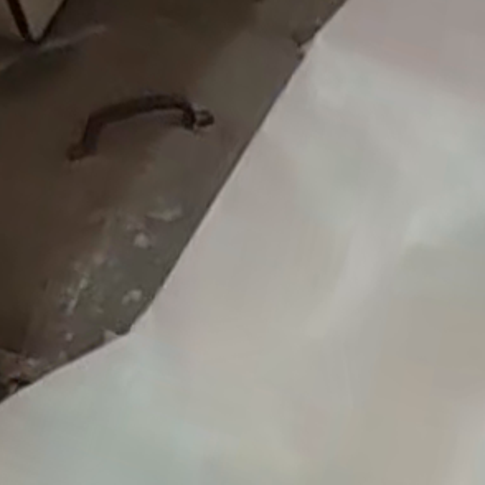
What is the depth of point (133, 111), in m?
0.939
